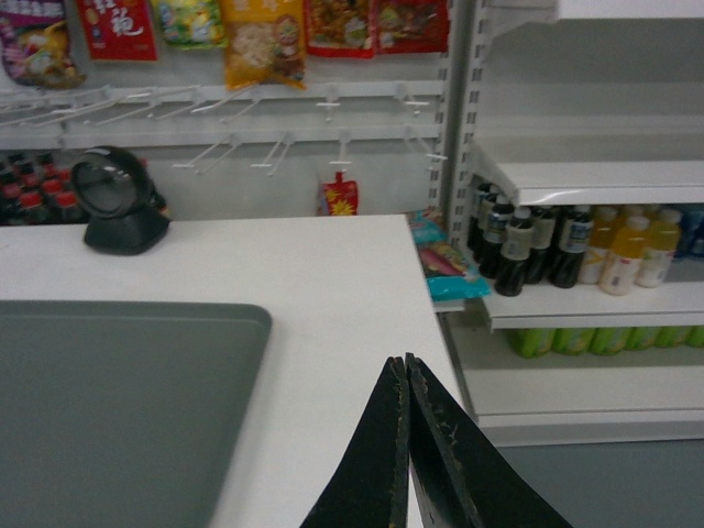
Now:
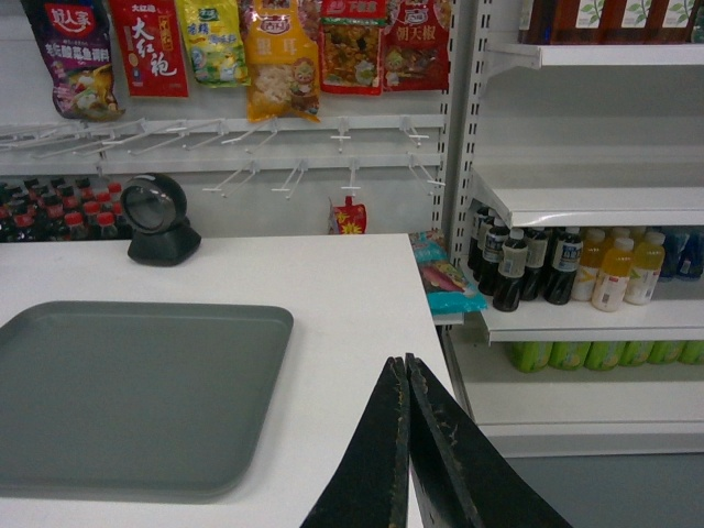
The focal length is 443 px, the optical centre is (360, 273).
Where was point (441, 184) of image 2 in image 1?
[440, 158]
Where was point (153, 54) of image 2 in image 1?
[114, 10]
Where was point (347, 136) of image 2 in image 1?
[335, 104]
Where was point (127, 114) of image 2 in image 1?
[89, 81]
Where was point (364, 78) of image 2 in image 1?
[355, 39]
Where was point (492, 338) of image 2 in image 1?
[494, 325]
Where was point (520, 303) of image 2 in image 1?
[524, 286]
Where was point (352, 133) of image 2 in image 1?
[342, 102]
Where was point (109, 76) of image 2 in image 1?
[64, 35]
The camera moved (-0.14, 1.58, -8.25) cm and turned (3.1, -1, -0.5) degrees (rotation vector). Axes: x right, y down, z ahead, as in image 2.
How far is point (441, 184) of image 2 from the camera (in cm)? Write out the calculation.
Match in image 1: (440, 158)
Lens distortion: small
Corrected for the turn = (440, 158) rotated by (-3.1, 1, 0.5) degrees = (448, 184)
Parallax in x = 448 − 441 = 7 px, too small to triangulate
Depth ≈ 117.4 cm
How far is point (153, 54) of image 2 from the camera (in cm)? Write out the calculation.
Match in image 1: (114, 10)
Lens distortion: small
Corrected for the turn = (114, 10) rotated by (-3.1, 1, 0.5) degrees = (133, 42)
Parallax in x = 133 − 153 = -20 px
Pixels from centre = 133 − 360 = -227 px
Depth = (focal length × move right − pixels from centre × move ahead) / parallax = (443 × (-0.14) − (-227) × (-8.25)) / (-20) = (-62.02 − 1872.75) / (-20) = -1934.77 / (-20) = 96.7 cm
